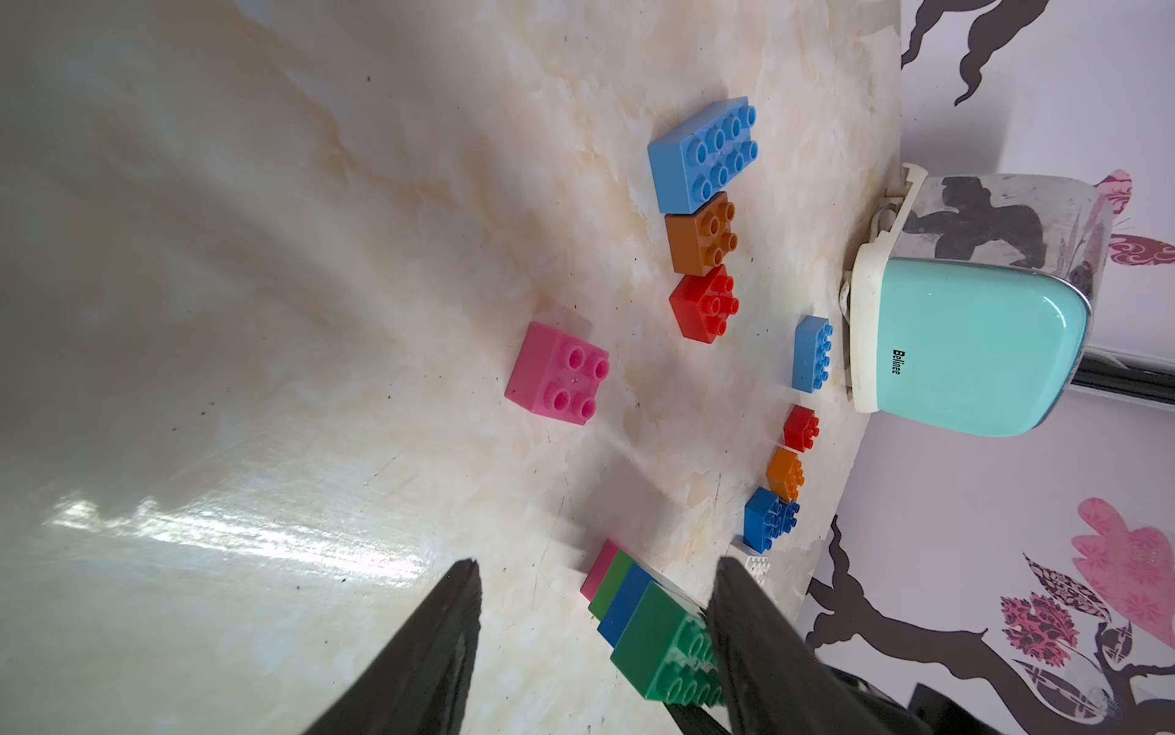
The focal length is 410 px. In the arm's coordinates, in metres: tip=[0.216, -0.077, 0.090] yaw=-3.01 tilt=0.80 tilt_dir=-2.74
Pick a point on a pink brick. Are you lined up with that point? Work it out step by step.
Pink brick: pixel (560, 369)
Where the gripper would land, going straight down: (439, 457)
Offset right in the image ~ 0.041 m
Offset up in the image ~ 0.027 m
Image right, in the arm's axes = (cos(yaw), sin(yaw)) = (cos(-3.01), sin(-3.01)) = (-0.991, -0.131)
Image up, in the arm's axes = (-sin(yaw), cos(yaw)) = (0.131, -0.991)
Move = offset right * image right + offset up * image up = 0.041 * (-0.991, -0.131) + 0.027 * (0.131, -0.991) = (-0.037, -0.032) m
Goal = tip + move = (0.216, -0.077) + (-0.037, -0.032) = (0.179, -0.109) m
Distance to move = sqrt((-0.037)**2 + (-0.032)**2) = 0.049 m
Lined up (within 0.02 m)? 0.049 >= 0.02, so no
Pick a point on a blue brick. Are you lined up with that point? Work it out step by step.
Blue brick: pixel (707, 149)
Where the gripper would land, going straight down: (439, 457)
Offset right in the image ~ 0.128 m
Offset up in the image ~ 0.108 m
Image right, in the arm's axes = (cos(yaw), sin(yaw)) = (cos(-3.01), sin(-3.01)) = (-0.991, -0.131)
Image up, in the arm's axes = (-sin(yaw), cos(yaw)) = (0.131, -0.991)
Move = offset right * image right + offset up * image up = 0.128 * (-0.991, -0.131) + 0.108 * (0.131, -0.991) = (-0.113, -0.124) m
Goal = tip + move = (0.216, -0.077) + (-0.113, -0.124) = (0.103, -0.201) m
Distance to move = sqrt((-0.113)**2 + (-0.124)**2) = 0.168 m
Lined up (within 0.02 m)? 0.168 >= 0.02, so no
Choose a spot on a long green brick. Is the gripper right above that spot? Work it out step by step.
Long green brick: pixel (663, 654)
Where the gripper would land, going straight down: (439, 457)
Offset right in the image ~ 0.047 m
Offset up in the image ~ -0.067 m
Image right, in the arm's axes = (cos(yaw), sin(yaw)) = (cos(-3.01), sin(-3.01)) = (-0.991, -0.131)
Image up, in the arm's axes = (-sin(yaw), cos(yaw)) = (0.131, -0.991)
Move = offset right * image right + offset up * image up = 0.047 * (-0.991, -0.131) + (-0.067) * (0.131, -0.991) = (-0.055, 0.060) m
Goal = tip + move = (0.216, -0.077) + (-0.055, 0.060) = (0.161, -0.017) m
Distance to move = sqrt((-0.055)**2 + 0.060**2) = 0.081 m
Lined up (within 0.02 m)? 0.081 >= 0.02, so no
